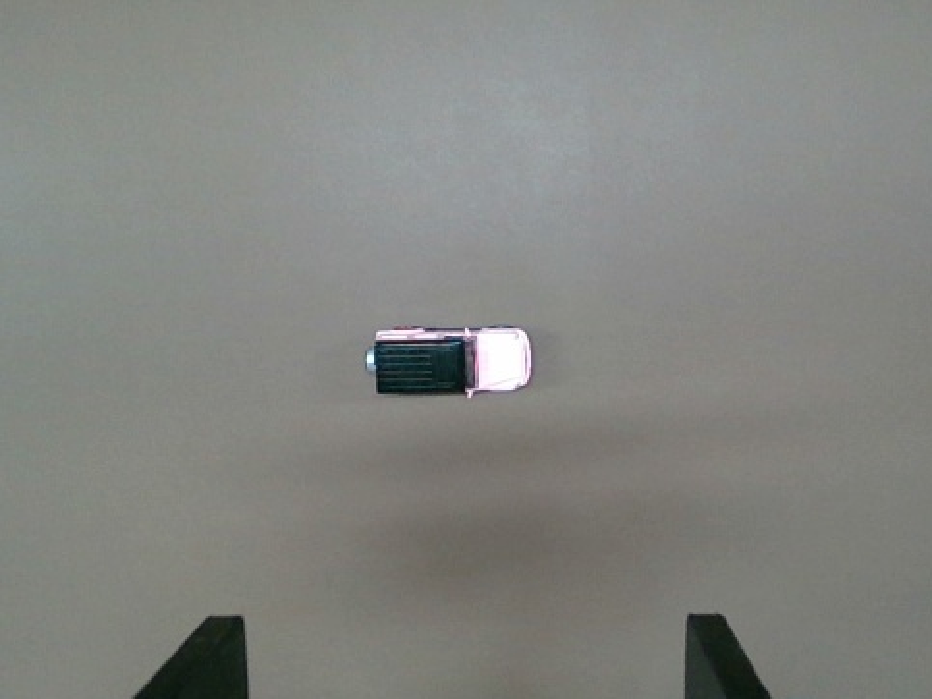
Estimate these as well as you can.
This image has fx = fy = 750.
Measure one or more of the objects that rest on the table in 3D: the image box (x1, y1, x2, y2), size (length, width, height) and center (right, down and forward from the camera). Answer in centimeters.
pink toy car: [365, 326, 531, 396]; [12.6, 5.1, 4.4]; [-1.3, 0.7, 61.3] cm

